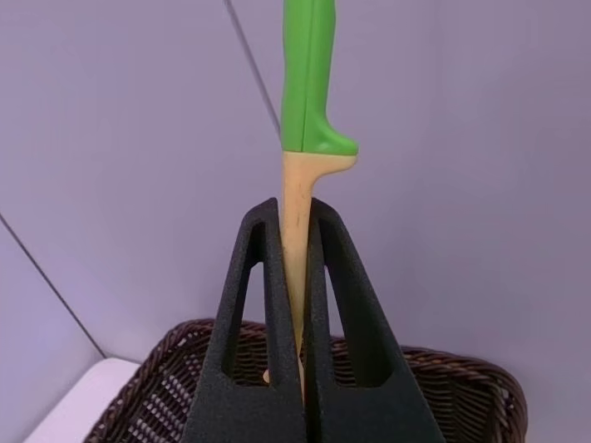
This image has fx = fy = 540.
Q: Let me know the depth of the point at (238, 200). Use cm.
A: 36.6 centimeters
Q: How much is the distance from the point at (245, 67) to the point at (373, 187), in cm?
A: 9.6 centimeters
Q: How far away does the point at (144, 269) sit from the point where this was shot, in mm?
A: 486 millimeters
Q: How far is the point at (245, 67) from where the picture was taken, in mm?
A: 296 millimeters
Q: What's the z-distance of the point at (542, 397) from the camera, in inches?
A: 13.7 inches
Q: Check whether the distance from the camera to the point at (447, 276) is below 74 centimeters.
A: Yes
